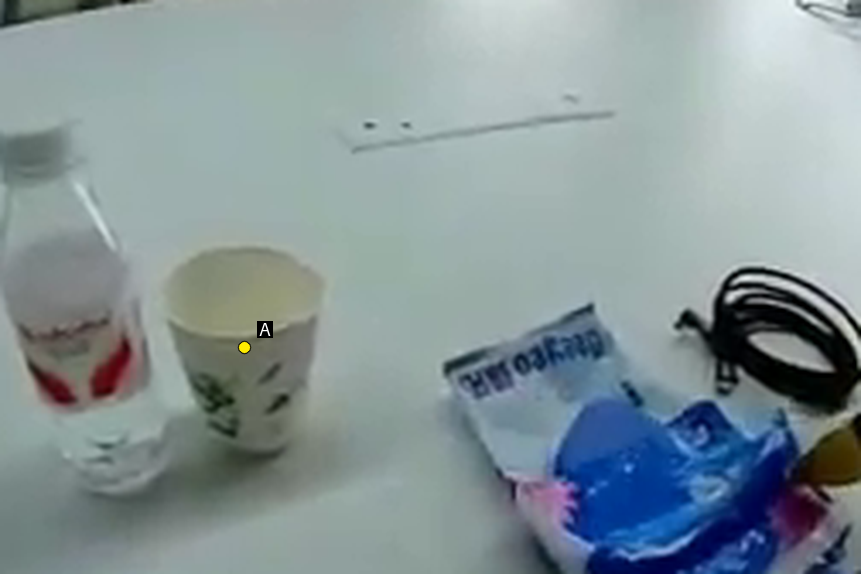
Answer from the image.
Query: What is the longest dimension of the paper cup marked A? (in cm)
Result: 9.3
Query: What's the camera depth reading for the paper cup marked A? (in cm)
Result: 27.9
